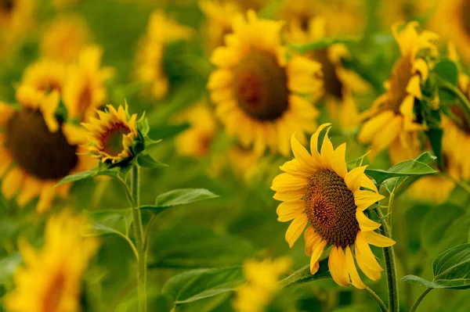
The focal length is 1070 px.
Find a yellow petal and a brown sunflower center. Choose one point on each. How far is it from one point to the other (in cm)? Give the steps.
Yellow petal: at (366, 258), depth ≈ 109.7 cm
Brown sunflower center: at (331, 208), depth ≈ 113.7 cm
Difference in the image plane ≈ 5.9 cm
Depth difference = 113.7 - 109.7 = 4.0 cm
Straight-line distance = √(difference in the image plane² + depth difference²) = √(5.9² + 4.0²) = 7.1 cm
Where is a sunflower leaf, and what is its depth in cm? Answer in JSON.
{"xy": [202, 284], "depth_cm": 127.0}
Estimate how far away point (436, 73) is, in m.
1.408
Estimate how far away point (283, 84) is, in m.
1.694
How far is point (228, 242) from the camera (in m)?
1.594
